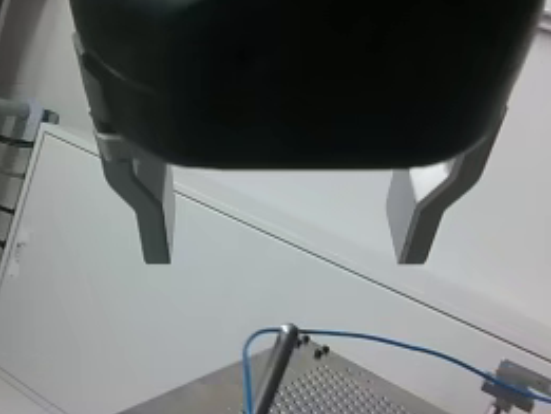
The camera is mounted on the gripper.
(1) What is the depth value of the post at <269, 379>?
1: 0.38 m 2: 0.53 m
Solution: 1: 0.38 m
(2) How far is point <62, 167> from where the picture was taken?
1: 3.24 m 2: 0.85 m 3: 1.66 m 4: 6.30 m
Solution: 3: 1.66 m
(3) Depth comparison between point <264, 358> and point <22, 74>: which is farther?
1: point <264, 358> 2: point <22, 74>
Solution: 2: point <22, 74>
